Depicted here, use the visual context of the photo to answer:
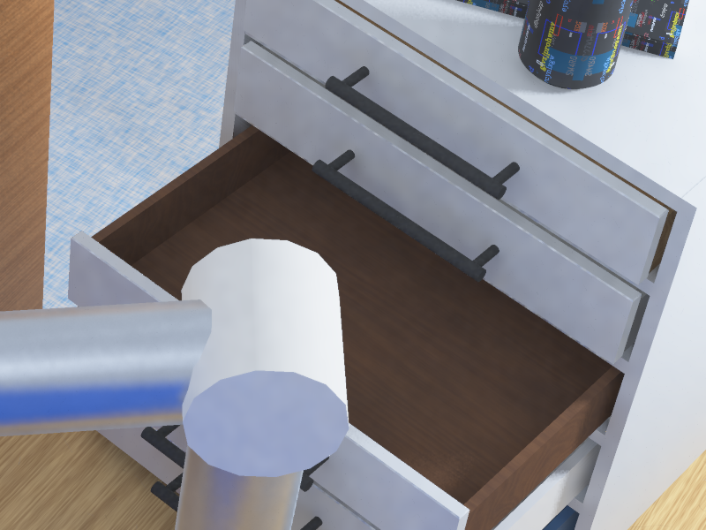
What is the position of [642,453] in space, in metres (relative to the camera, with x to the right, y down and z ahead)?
(0.233, 0.152, 1.774)

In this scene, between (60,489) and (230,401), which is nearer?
(230,401)

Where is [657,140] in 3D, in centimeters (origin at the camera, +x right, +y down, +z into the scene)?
(21.6, -8.9, 156.2)

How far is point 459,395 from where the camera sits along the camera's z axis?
1710mm

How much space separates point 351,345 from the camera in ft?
5.684

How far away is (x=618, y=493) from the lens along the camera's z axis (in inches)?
70.21

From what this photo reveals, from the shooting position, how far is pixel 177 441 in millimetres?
1748

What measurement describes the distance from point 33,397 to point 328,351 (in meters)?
0.182

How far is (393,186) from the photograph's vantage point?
169.9cm

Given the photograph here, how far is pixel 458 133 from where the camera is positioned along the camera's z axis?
161.9 cm

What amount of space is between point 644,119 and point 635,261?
0.335 ft

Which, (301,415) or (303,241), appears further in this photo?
(303,241)

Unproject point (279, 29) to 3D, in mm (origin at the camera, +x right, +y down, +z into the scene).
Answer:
(-57, -181, 1692)

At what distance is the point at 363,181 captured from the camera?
1.719 meters

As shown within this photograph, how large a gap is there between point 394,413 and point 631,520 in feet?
0.968

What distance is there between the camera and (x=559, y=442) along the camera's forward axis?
1.646 metres

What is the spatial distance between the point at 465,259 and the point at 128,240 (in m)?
0.279

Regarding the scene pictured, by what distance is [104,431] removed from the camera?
1.854 meters

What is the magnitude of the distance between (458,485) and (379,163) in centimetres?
25.5

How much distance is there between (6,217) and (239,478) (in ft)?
3.182
